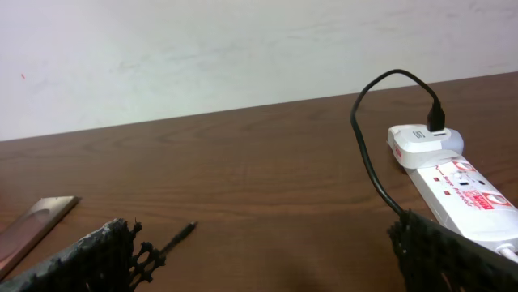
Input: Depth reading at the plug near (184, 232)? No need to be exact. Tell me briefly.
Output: Close to 32 cm.
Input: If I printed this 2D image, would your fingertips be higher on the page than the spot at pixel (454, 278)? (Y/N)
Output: Y.
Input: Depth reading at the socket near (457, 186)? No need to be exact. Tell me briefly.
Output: Close to 27 cm.
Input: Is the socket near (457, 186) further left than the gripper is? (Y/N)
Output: N.
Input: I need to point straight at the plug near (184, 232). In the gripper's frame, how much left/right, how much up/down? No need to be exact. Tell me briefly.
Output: Move 9 cm left and 16 cm down.
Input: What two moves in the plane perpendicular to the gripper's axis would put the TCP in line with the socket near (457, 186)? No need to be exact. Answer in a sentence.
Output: It's 21 cm right and 8 cm down in the gripper's frame.
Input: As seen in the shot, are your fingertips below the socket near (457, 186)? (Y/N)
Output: Y.
